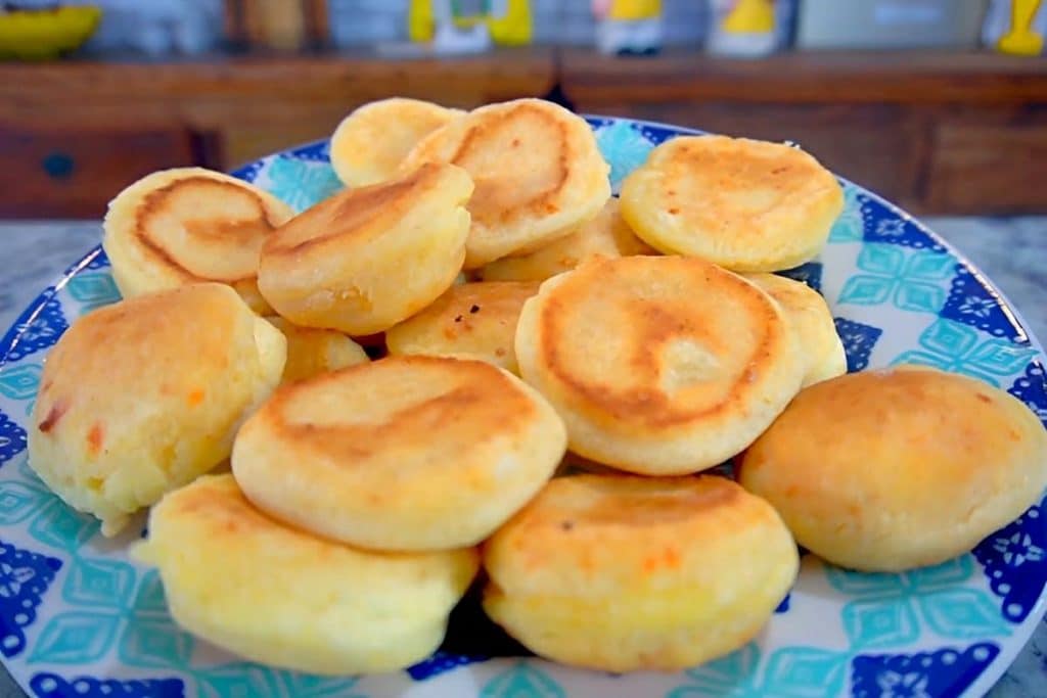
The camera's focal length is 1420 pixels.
Q: How long is the golden brown biscuit seen at (296, 585), as best you can tell, in mm? Reply in plain English.
A: A ruler laid along the golden brown biscuit seen at (296, 585) would read about 61 mm.
